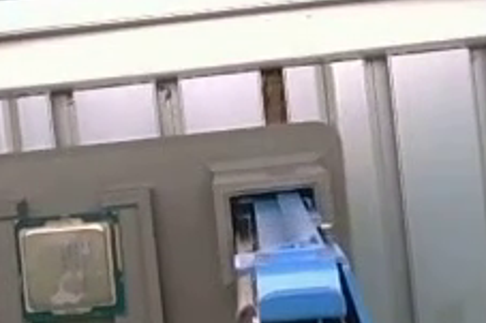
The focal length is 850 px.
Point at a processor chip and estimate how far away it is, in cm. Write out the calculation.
Location: (69, 257)
Edges: (66, 219), (74, 315)
Apparent span = sqrt((74 - 66)^2 + (315 - 219)^2) = 96 px
Actual span: about 3.4 cm
Distance = focal length * actual span / apparent span = 850 * 3.4 / 96 = 30.1 cm
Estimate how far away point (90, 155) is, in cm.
31.2
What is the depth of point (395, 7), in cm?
32.1
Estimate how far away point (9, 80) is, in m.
0.318
